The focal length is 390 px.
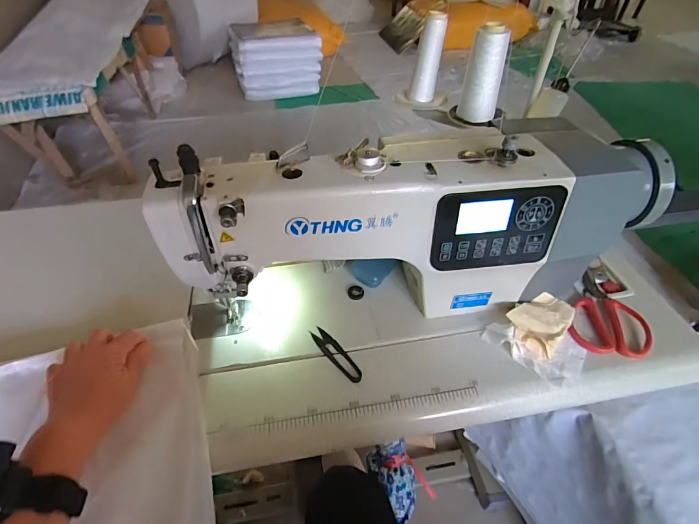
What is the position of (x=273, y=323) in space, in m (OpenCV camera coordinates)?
(-0.108, 0.089, 0.555)

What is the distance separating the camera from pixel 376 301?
583 millimetres

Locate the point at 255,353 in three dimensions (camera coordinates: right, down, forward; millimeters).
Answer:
(-126, 123, 518)

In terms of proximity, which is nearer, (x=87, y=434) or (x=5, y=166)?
(x=87, y=434)

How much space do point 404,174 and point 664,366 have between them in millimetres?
439

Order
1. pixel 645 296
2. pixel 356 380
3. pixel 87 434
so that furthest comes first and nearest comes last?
pixel 645 296 > pixel 356 380 > pixel 87 434

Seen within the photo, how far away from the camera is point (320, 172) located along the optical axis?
1.389ft

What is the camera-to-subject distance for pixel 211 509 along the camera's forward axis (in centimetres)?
38.7

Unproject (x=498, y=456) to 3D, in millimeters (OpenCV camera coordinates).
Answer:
(333, 435, 867)

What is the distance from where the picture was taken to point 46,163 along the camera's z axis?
2043 mm

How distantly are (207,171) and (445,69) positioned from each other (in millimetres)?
1536

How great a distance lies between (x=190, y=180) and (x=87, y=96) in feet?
6.204

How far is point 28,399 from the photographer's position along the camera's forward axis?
0.452 metres

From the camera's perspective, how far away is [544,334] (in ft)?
1.721

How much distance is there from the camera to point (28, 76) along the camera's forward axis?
176.9 cm

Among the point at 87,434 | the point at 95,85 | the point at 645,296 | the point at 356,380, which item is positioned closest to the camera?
the point at 87,434

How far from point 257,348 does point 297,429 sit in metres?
0.124

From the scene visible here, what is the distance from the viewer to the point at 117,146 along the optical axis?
78.98 inches

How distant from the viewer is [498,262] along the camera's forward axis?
479mm

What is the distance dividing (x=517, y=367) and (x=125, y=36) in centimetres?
258.4

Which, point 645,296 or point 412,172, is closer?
point 412,172

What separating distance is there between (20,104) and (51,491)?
2.065m

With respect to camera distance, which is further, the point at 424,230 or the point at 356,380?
the point at 356,380
